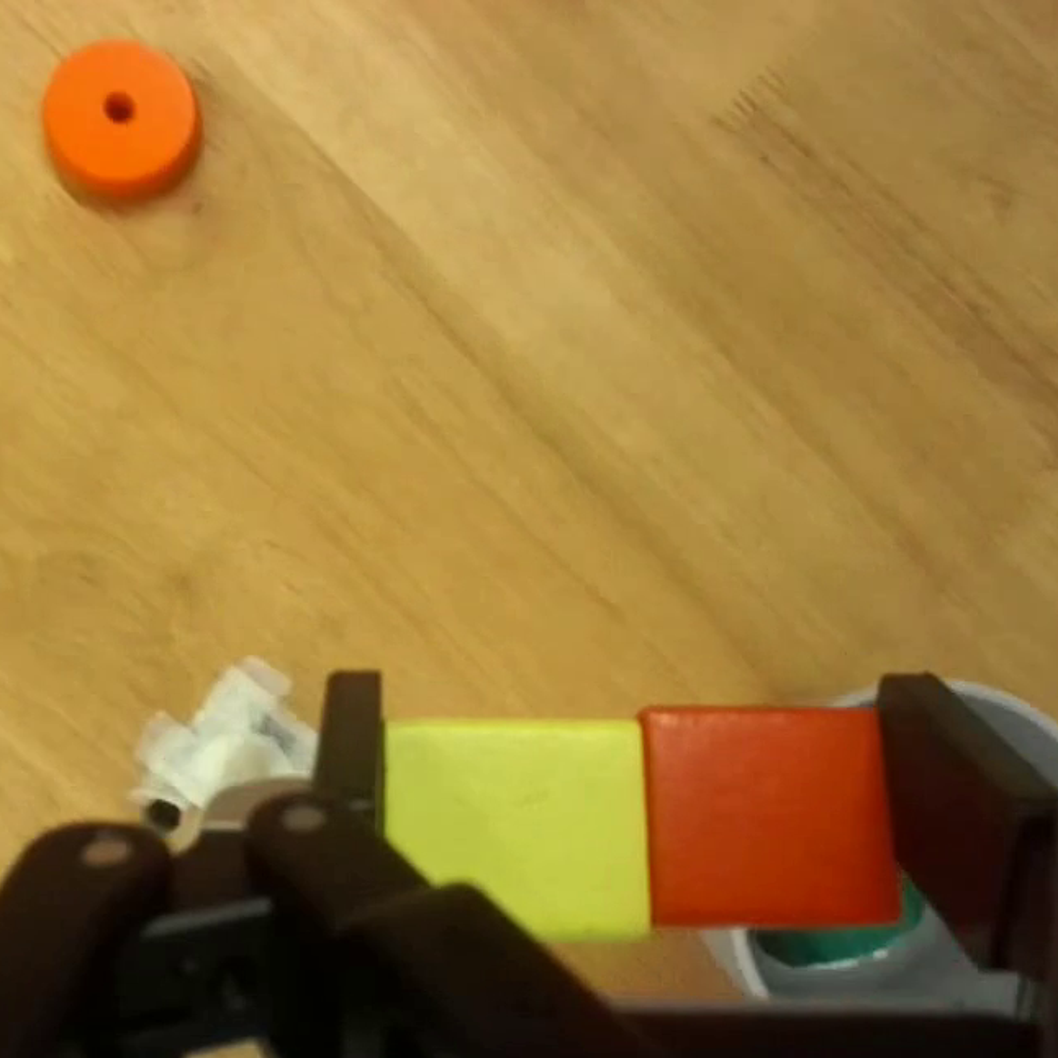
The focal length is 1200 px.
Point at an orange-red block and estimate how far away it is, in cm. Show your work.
Location: (768, 800)
Edges: (649, 821), (886, 810)
Apparent size = sqrt((886 - 649)^2 + (821 - 810)^2) = 237 px
Actual size: about 3.2 cm
Depth = focal length * actual size / apparent size = 1200 * 3.2 / 237 = 16.2 cm
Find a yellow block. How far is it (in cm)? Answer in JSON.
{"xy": [513, 791], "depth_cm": 15.9}
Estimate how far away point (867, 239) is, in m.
0.313
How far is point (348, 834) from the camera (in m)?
0.118
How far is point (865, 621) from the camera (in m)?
0.307
